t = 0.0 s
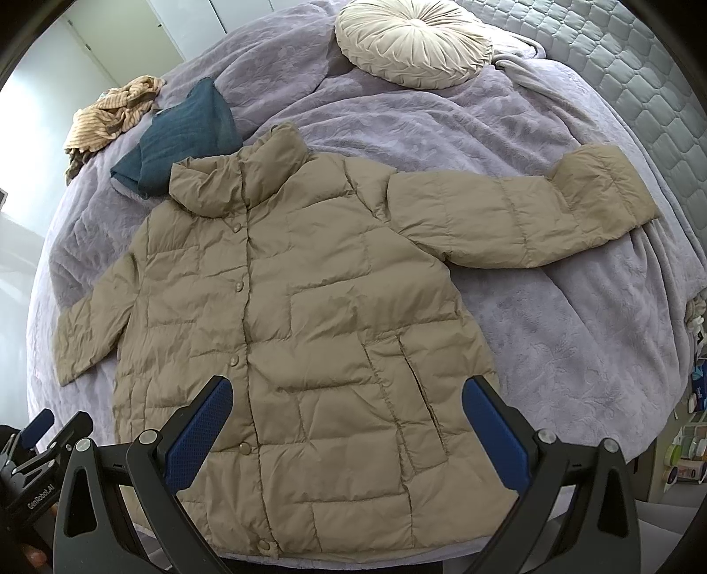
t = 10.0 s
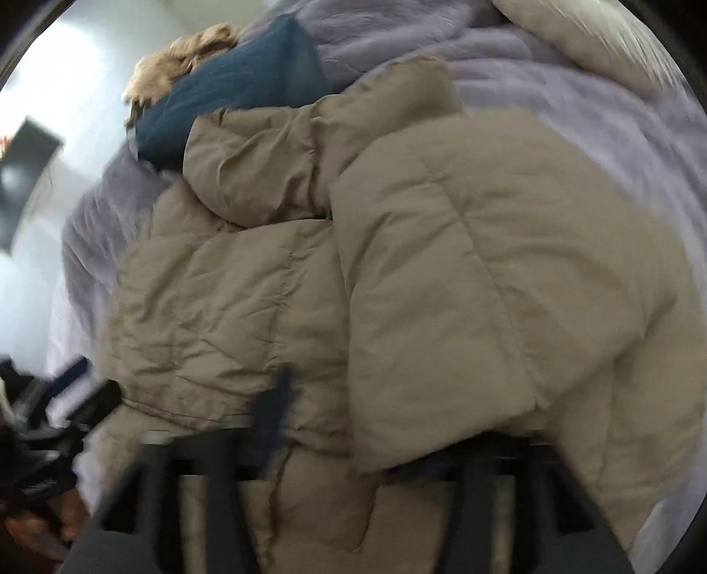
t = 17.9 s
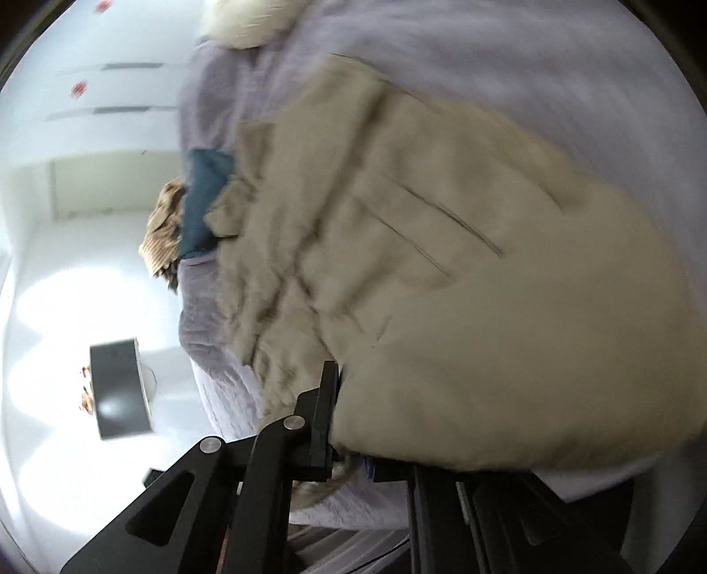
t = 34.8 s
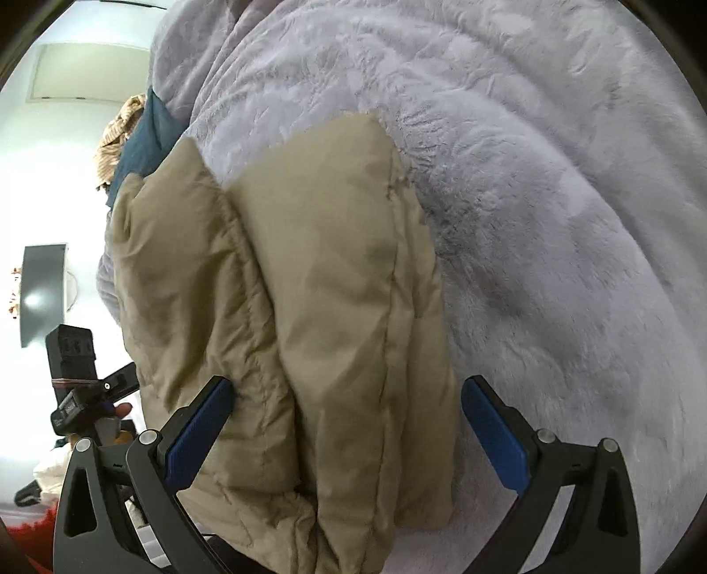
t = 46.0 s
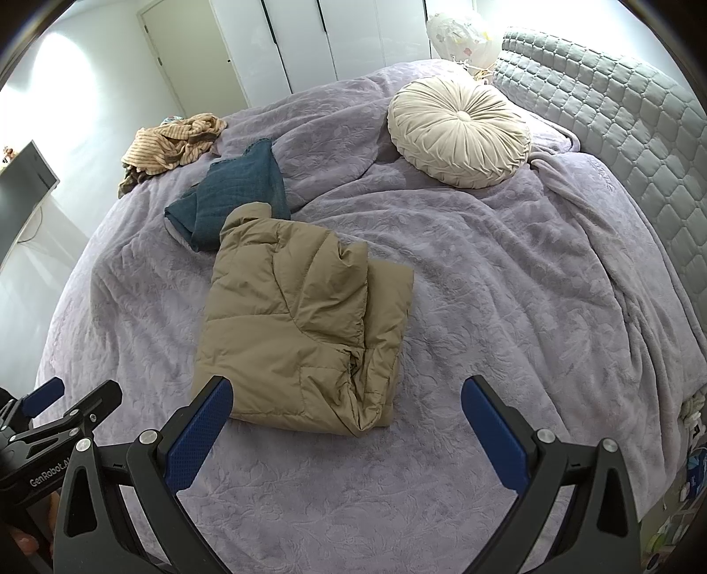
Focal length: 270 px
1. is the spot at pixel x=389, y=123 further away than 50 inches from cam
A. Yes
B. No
B
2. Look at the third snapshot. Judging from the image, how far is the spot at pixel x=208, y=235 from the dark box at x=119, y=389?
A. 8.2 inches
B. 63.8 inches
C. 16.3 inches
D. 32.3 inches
B
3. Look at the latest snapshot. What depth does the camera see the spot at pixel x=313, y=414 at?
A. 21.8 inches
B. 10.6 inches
B
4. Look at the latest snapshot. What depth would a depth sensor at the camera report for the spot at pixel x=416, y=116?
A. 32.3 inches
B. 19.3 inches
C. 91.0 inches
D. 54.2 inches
B
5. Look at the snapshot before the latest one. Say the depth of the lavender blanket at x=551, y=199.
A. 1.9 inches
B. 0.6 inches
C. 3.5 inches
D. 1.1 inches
C
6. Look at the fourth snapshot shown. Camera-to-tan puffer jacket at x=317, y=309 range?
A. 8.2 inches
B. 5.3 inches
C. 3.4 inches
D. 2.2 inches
C
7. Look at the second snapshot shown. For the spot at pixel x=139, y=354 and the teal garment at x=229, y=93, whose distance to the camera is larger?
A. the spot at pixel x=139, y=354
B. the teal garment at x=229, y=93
B
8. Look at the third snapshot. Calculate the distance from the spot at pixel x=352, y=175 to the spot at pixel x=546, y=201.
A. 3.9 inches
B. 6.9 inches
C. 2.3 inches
B
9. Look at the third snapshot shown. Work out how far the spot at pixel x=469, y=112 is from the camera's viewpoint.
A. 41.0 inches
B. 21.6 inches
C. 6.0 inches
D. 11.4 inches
C
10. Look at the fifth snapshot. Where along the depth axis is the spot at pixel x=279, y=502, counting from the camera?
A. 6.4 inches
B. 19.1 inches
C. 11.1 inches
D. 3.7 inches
C
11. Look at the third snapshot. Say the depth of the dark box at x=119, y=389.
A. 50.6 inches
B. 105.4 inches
A
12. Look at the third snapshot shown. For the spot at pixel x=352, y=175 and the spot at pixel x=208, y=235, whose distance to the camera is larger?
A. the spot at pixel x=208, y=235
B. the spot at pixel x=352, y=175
A
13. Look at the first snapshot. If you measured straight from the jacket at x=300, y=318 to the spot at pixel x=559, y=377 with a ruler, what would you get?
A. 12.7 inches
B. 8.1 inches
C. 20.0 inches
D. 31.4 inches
A
